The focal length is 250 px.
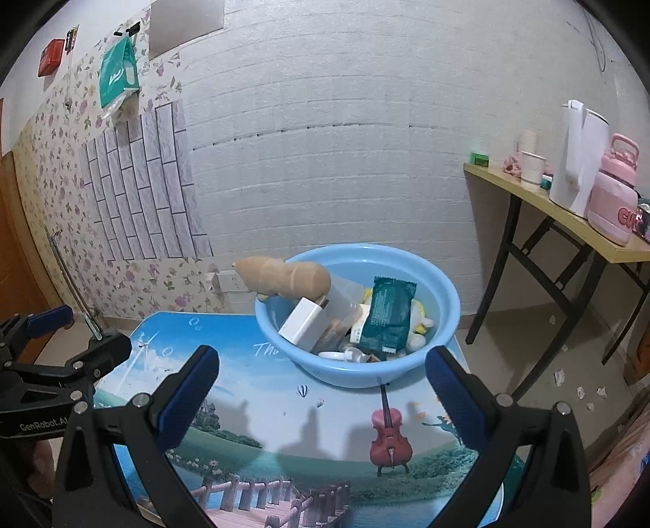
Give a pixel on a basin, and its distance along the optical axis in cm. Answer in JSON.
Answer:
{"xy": [406, 366], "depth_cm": 19.9}

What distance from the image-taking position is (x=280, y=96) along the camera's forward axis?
1.864 feet

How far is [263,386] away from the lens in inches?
11.49

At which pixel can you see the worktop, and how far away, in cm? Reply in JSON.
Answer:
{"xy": [260, 410], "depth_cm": 25.9}

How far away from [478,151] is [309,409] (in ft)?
2.73

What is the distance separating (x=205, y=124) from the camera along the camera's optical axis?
0.61m

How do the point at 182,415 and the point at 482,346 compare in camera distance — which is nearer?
the point at 182,415

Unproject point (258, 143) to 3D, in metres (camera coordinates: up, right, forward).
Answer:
(0.386, -0.187, 0.648)

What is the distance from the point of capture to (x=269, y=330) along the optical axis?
9.69 inches

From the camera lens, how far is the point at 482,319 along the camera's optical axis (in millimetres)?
859

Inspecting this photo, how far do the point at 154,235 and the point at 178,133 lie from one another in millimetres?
415

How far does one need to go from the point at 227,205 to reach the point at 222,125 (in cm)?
26.7

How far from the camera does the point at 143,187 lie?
0.71 meters

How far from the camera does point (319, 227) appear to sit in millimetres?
791

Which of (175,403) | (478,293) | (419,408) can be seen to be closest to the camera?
(175,403)

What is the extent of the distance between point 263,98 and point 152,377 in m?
0.72

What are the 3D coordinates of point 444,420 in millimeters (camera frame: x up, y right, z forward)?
(-168, 141, 226)

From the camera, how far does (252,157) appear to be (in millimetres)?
670

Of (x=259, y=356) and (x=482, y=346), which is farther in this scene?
(x=482, y=346)

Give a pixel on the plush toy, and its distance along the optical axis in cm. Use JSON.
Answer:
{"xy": [284, 278], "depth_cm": 26.1}
